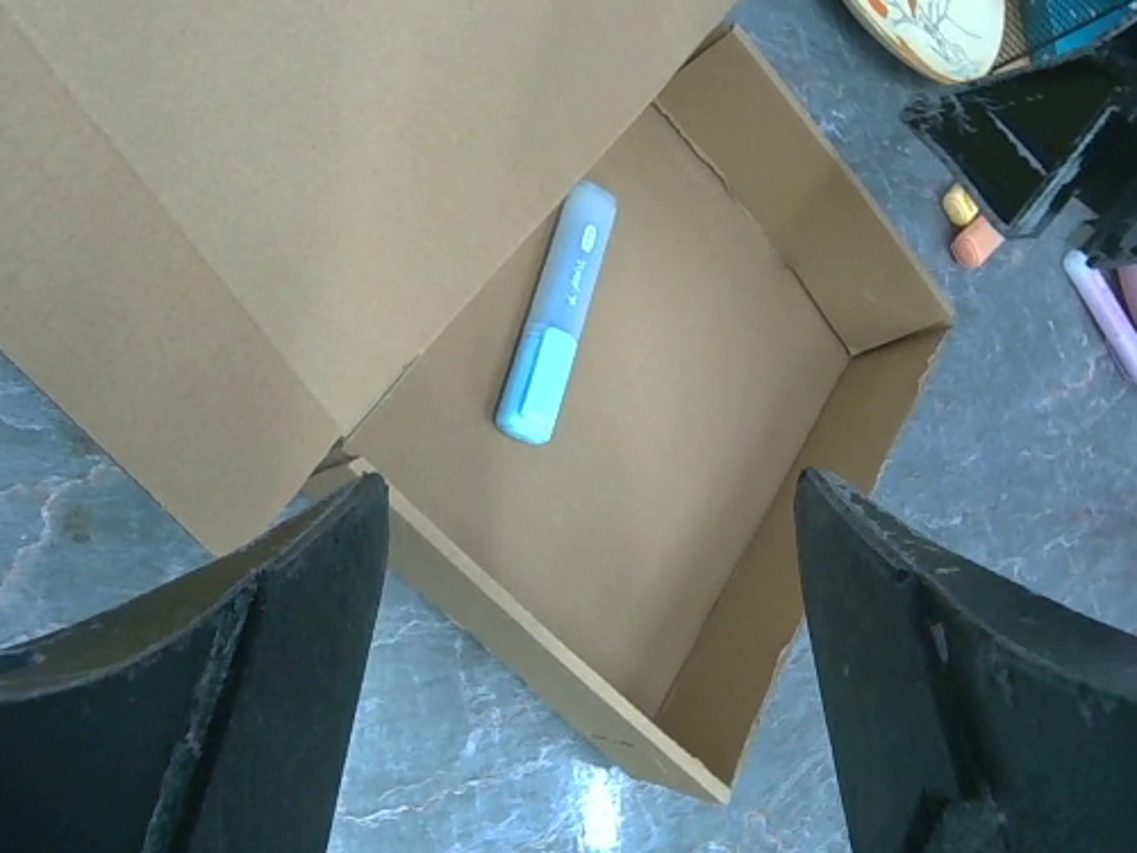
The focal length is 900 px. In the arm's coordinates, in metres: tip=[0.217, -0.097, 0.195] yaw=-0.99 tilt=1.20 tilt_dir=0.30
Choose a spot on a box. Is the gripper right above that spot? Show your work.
Box: pixel (230, 123)
Going straight down, the gripper lands at: (274, 539)
Offset right in the picture: about -0.044 m
Offset up in the picture: about 0.098 m
Picture right, in the arm's axes = (cos(yaw), sin(yaw)) = (cos(-0.99), sin(-0.99)) = (0.549, -0.836)
Picture up, in the arm's axes = (-sin(yaw), cos(yaw)) = (0.836, 0.549)
Move = offset right * picture right + offset up * picture up = -0.044 * (0.549, -0.836) + 0.098 * (0.836, 0.549) = (0.058, 0.091) m
New position = tip + move = (0.217, -0.097) + (0.058, 0.091) = (0.275, -0.006) m
Length of the move = sqrt(0.058^2 + 0.091^2) = 0.108 m
Lined up (within 0.02 m)? 0.108 >= 0.02, so no
